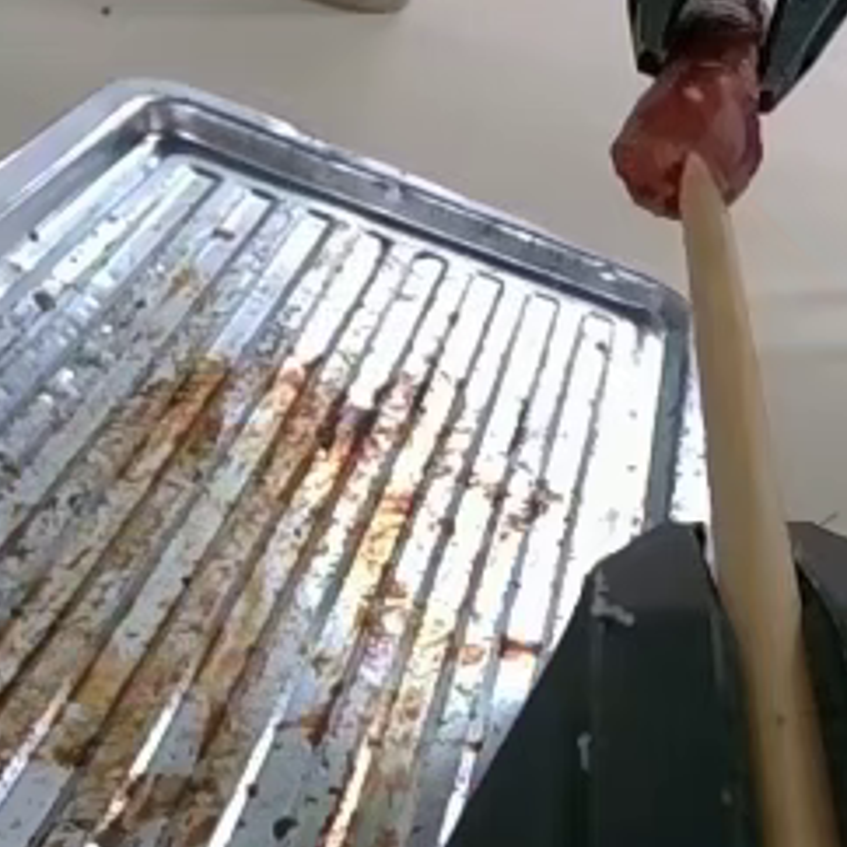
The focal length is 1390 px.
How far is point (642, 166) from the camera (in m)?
0.180
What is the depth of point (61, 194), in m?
0.271
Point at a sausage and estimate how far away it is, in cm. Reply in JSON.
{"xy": [694, 110], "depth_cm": 18.1}
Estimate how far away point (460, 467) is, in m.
0.242
